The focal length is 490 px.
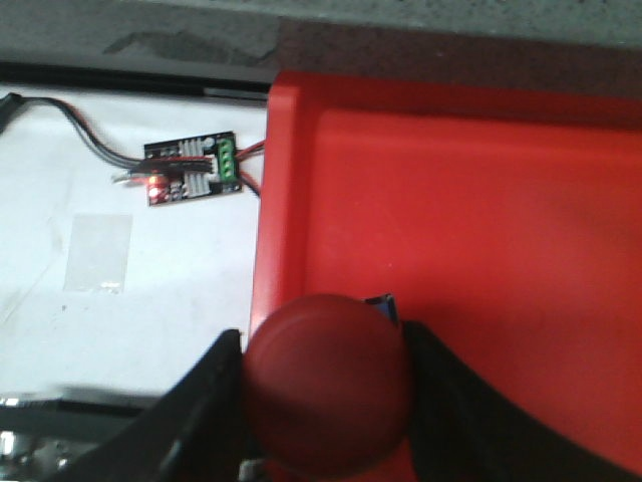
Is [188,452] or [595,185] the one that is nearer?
[188,452]

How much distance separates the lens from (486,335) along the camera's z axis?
24.9 centimetres

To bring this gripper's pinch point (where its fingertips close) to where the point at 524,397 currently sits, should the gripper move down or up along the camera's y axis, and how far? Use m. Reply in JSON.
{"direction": "down", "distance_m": 0.050}

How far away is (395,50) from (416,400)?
0.483 ft

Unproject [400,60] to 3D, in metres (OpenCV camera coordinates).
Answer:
(0.035, -0.071, 0.208)

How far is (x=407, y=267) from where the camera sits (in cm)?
25.5

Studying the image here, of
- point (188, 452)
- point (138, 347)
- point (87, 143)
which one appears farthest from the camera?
point (87, 143)

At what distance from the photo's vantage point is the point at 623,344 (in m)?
0.249

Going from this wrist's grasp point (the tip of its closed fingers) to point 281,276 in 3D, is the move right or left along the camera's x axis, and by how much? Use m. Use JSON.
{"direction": "left", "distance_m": 0.020}

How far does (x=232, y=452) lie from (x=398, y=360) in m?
0.037

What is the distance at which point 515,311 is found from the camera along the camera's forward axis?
0.825ft

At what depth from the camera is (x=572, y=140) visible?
26.9 cm

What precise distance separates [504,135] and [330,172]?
0.096 m

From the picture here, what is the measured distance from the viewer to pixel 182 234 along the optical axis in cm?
26.3

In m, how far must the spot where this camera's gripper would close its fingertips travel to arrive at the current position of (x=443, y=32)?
0.136

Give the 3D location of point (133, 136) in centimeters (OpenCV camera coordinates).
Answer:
(-10.1, -5.1, 27.2)

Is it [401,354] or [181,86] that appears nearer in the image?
[401,354]

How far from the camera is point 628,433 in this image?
24.0cm

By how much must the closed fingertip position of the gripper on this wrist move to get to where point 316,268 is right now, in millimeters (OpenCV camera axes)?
(-4, -12, 136)

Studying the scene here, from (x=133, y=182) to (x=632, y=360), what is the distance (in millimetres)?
272

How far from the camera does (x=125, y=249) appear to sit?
0.852 ft

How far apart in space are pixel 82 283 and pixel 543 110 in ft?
0.820

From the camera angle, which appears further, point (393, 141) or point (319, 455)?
point (393, 141)

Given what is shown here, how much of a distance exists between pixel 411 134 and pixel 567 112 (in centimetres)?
7.7

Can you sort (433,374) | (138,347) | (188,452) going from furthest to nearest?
(138,347)
(433,374)
(188,452)

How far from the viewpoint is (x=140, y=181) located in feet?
0.875

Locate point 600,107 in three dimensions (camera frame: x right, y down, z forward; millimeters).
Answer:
(137, -59, 242)
